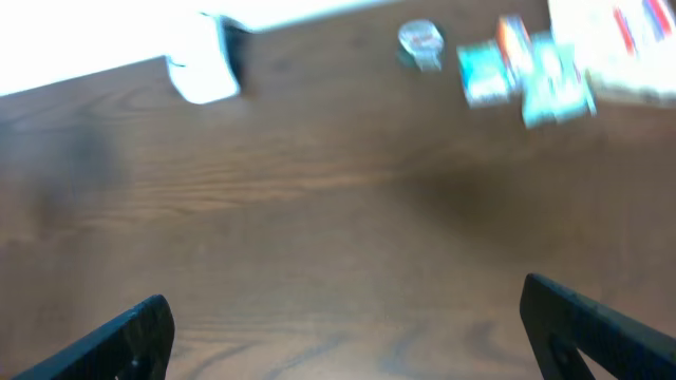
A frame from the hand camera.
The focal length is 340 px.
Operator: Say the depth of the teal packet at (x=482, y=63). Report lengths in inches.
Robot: about 17.9 inches
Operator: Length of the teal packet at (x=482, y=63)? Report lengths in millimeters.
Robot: about 84 millimeters
